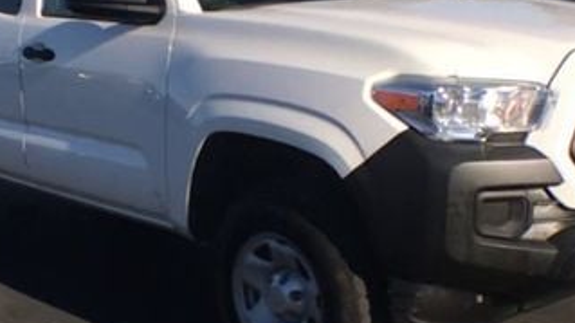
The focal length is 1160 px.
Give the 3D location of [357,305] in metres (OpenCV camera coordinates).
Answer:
(0.25, 0.51, 4.11)

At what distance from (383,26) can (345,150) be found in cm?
55

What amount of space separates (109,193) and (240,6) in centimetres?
104

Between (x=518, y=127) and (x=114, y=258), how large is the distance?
3.26 metres

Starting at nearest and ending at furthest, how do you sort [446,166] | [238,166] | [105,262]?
[446,166], [238,166], [105,262]

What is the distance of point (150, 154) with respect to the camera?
4.82 metres

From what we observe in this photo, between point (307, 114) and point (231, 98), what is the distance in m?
0.41

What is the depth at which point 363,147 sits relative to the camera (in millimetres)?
3912

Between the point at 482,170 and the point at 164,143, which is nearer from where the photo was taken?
the point at 482,170

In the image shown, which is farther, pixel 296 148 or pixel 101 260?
pixel 101 260

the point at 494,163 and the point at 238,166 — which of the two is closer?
the point at 494,163

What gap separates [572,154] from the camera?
3.94 meters

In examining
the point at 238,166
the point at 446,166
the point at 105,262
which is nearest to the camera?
the point at 446,166

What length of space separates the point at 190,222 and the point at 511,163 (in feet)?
4.91

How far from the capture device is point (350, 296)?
410 centimetres

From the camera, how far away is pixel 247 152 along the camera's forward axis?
4.46 meters

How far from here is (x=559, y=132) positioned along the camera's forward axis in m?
3.91

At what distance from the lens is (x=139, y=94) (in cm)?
482

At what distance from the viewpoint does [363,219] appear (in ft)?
13.1

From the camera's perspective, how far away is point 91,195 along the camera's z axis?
531 centimetres

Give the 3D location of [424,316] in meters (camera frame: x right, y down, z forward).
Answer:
(0.47, 0.53, 3.97)

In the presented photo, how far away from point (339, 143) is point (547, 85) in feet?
2.38

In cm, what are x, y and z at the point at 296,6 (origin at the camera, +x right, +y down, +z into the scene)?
(4, -64, 477)
